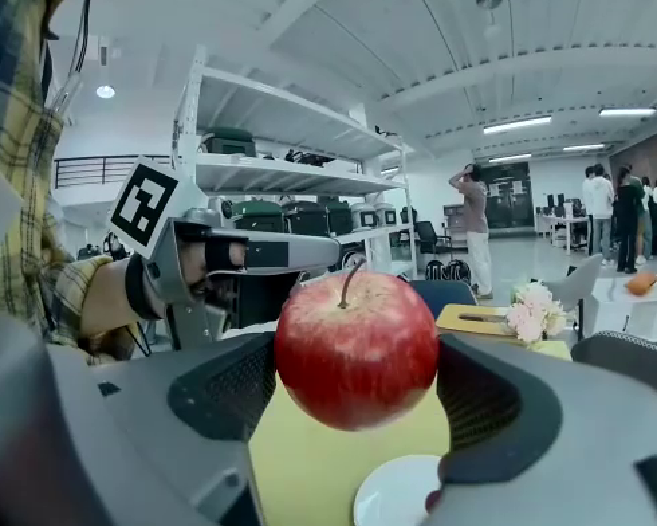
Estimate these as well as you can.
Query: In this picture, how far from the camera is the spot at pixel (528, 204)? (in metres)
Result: 3.92 m.
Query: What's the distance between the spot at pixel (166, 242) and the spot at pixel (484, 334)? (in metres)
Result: 0.49 m.
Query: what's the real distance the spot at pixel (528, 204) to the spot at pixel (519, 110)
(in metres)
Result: 3.04 m.
